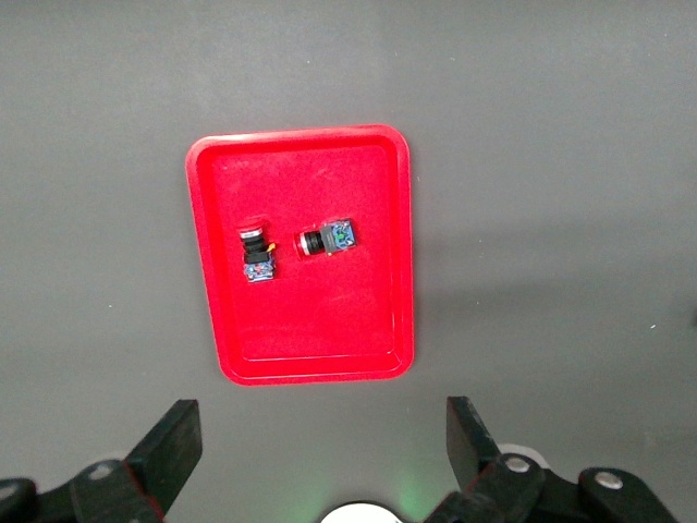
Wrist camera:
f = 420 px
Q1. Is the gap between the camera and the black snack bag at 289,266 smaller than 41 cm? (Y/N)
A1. no black snack bag visible

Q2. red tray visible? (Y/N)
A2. Y

